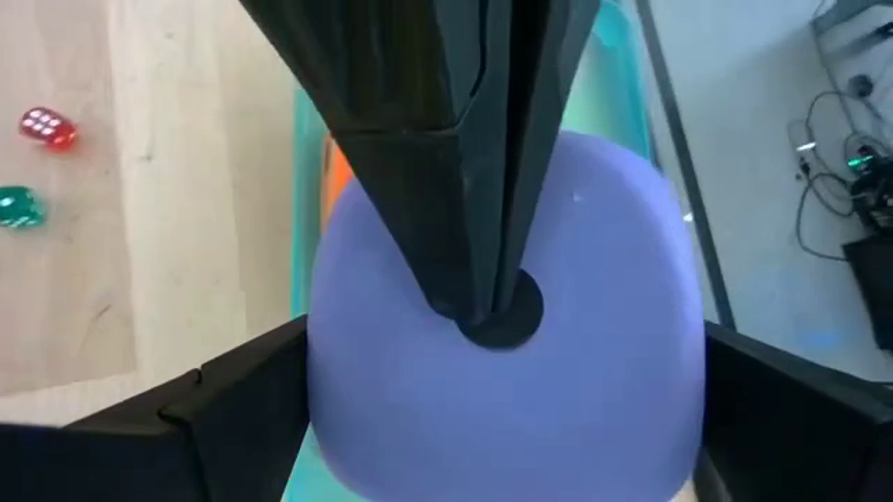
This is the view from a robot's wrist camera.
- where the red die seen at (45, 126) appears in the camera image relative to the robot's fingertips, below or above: Above.
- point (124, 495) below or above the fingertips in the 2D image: Below.
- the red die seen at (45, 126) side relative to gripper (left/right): Left.
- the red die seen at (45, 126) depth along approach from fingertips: 10.3 cm.
